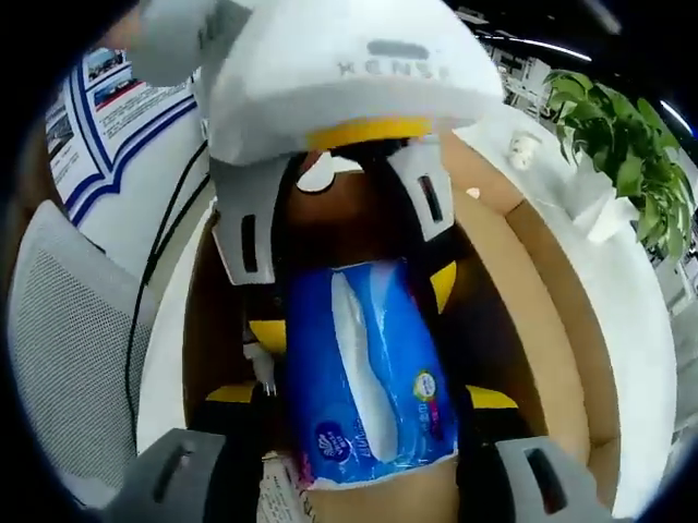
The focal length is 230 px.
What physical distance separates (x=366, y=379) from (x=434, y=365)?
3.9cm

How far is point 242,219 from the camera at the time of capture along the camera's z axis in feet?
0.279

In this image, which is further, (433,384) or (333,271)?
(333,271)

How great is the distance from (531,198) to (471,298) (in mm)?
326

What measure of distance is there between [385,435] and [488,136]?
2.088ft

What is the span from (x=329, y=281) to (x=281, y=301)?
3.1 cm

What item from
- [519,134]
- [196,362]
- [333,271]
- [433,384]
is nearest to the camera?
[196,362]

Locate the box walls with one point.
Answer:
(545,305)

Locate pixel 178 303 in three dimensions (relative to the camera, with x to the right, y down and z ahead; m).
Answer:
(-0.188, 0.023, 0.183)

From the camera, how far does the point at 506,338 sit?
3.76 inches

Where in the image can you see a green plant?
(621, 142)

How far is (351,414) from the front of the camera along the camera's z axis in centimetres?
9.6

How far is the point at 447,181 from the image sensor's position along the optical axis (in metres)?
0.102

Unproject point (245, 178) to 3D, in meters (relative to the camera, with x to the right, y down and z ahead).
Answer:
(-0.044, -0.040, 0.075)

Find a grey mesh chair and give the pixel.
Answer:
[65,350]

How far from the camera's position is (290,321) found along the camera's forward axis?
0.129 metres

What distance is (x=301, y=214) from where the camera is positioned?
15.9 cm

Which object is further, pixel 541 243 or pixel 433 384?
pixel 541 243

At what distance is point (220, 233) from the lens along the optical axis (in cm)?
8.5

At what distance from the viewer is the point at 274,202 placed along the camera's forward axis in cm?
8.4
